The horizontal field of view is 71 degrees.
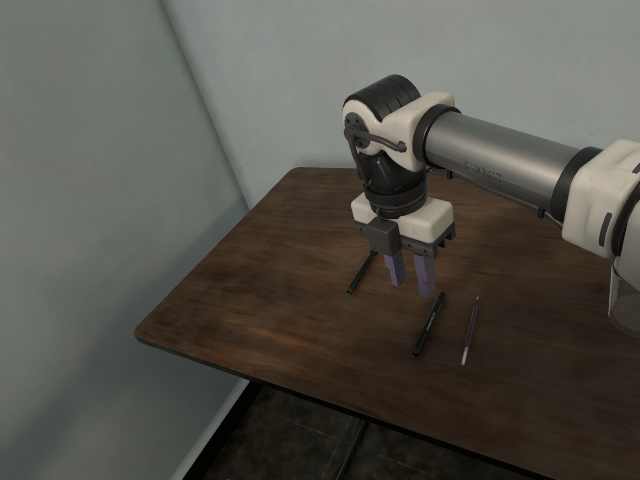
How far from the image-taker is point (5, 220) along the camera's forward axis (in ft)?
2.840

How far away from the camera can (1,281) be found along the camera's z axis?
87.1 cm

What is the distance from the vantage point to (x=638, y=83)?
752 millimetres

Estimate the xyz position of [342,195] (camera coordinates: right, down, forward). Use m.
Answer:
(0.052, -0.102, 1.035)

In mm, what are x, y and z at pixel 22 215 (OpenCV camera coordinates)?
(-586, -48, 890)

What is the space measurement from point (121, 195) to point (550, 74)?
93.8 cm

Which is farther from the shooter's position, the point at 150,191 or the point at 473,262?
the point at 150,191

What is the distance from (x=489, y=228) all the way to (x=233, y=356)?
0.497 m

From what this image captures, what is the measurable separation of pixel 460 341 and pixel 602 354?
171 mm

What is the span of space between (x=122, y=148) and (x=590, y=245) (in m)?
1.019

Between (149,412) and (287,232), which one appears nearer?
(287,232)

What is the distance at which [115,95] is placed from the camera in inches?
40.54

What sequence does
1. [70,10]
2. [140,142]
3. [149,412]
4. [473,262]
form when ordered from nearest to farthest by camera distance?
[473,262] → [70,10] → [140,142] → [149,412]

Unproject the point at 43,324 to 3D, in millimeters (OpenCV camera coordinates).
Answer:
(-579, 177, 947)

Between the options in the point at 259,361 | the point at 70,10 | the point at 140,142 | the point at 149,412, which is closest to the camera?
the point at 259,361

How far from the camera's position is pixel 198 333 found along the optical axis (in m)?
0.790

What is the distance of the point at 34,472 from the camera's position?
963 millimetres

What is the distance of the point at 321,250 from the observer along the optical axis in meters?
0.889

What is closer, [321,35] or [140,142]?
[321,35]

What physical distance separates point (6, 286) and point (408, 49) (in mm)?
915

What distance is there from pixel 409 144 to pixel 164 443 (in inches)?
47.25

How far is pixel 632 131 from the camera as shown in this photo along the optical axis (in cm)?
80.1

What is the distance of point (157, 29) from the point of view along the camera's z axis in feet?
3.624
